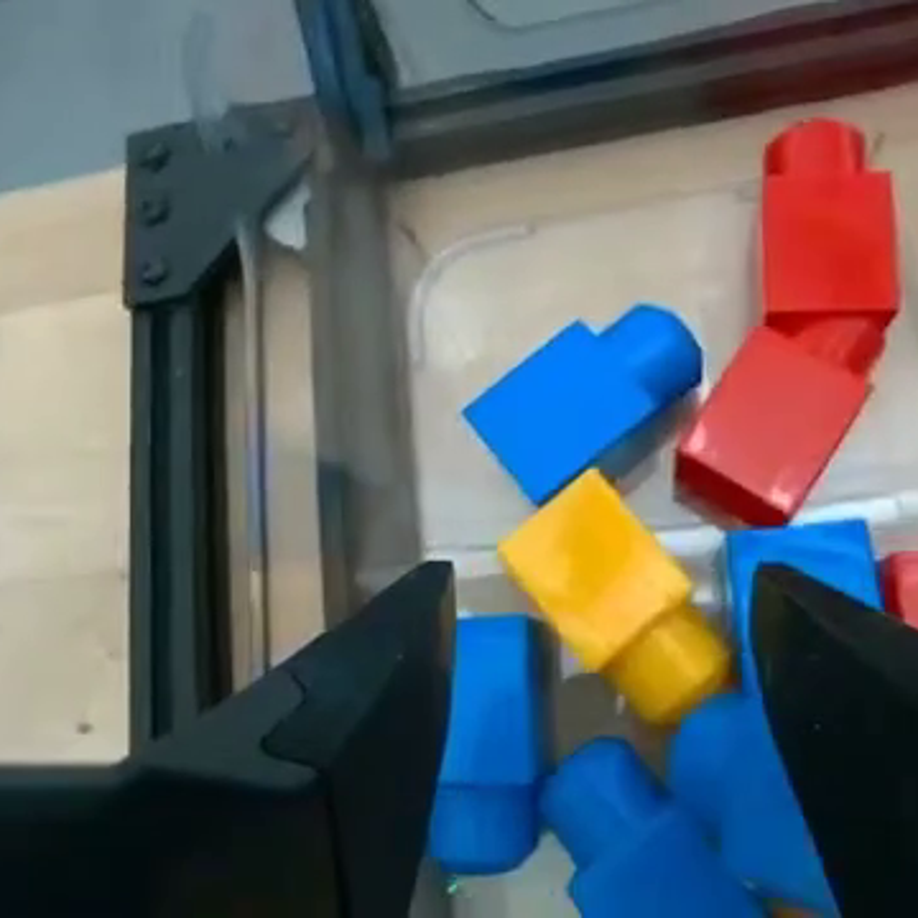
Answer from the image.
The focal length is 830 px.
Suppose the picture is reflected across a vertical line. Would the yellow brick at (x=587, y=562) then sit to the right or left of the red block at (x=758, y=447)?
Right.
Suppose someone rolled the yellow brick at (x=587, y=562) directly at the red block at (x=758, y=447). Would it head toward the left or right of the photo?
Right.
